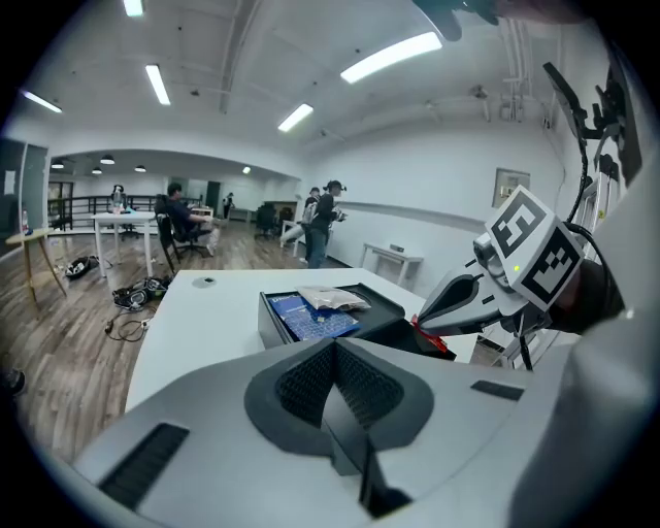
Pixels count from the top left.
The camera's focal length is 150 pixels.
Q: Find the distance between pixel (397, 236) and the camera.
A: 2.49 m.
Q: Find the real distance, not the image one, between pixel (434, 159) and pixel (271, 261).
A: 3.28 m.
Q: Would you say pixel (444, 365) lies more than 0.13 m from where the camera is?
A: No.
